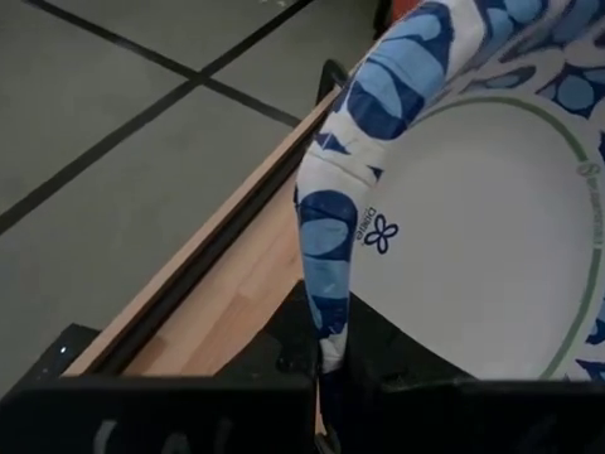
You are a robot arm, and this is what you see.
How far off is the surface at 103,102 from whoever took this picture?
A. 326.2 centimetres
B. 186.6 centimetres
B.
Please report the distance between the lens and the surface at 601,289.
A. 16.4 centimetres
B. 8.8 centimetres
A.
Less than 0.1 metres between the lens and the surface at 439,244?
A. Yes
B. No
B.
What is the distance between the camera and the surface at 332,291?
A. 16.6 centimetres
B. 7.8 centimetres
B.
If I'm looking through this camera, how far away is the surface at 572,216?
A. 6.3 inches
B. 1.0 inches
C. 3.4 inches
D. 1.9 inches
A.
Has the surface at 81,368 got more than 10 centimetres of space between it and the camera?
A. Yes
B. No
A.
